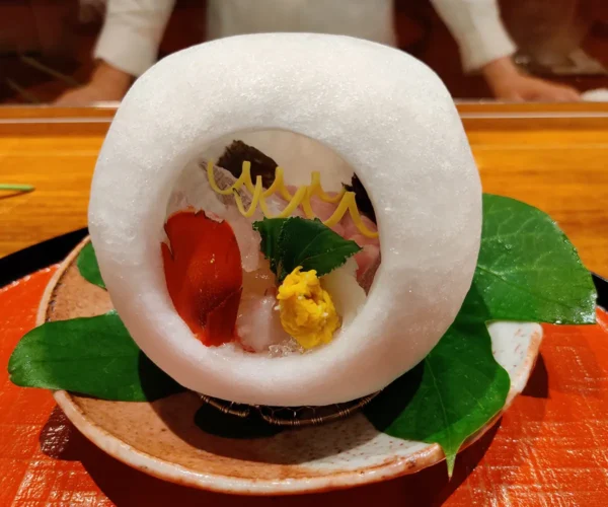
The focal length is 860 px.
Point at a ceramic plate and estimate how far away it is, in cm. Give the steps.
Position in the image: (252, 458)
Edges: (58, 402), (471, 442)
Span in the image = sqrt((471 - 58)^2 + (442 - 402)^2) = 415 px
True span ≈ 16.4 cm
Distance = focal length * true span / span in the image = 860 * 16.4 / 415 = 34.0 cm
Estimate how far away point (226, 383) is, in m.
0.33
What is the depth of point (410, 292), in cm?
31.5
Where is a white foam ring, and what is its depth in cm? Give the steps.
Position in the image: (351, 125)
Edges: (98, 164), (478, 237)
Span in the image = sqrt((478 - 98)^2 + (237 - 164)^2) = 387 px
True span ≈ 14.3 cm
Distance = focal length * true span / span in the image = 860 * 14.3 / 387 = 31.8 cm
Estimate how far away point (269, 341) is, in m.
0.33
